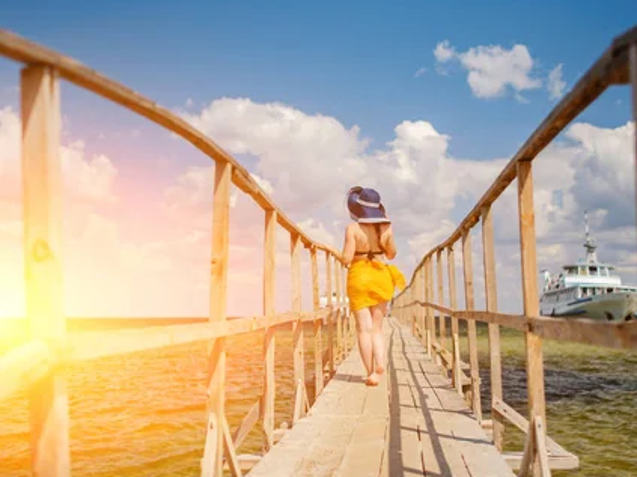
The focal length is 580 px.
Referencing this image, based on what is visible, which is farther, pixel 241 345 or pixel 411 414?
pixel 241 345

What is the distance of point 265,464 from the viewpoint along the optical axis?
3317 millimetres

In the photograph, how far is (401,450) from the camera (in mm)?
3642

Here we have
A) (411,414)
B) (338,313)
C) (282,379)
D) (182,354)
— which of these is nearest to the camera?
(411,414)

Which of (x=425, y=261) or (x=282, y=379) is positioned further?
(x=282, y=379)

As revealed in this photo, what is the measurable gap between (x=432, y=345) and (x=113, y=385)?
33.5 ft

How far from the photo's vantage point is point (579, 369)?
1815 cm

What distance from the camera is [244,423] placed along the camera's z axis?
385cm

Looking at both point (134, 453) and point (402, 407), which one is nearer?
point (402, 407)

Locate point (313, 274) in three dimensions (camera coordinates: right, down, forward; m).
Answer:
(-0.05, 0.42, 6.66)

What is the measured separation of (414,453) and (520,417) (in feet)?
2.22

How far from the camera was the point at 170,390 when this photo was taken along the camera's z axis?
583 inches

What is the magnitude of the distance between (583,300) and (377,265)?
32183 millimetres

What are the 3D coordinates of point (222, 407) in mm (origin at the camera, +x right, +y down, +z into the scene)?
(-453, 794, 2724)

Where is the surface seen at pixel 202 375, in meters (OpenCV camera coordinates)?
(-3.74, 4.42, 18.69)

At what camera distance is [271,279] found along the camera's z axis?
3.95 m

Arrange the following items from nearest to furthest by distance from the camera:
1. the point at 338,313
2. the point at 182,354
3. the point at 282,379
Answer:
the point at 338,313 → the point at 282,379 → the point at 182,354

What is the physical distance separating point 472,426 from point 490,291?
43.2 inches

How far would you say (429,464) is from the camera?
10.8 feet

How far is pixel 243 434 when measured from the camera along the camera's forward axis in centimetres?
376

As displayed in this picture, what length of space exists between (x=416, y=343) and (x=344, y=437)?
9.29 m

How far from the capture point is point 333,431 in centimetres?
424

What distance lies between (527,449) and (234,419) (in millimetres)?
7323
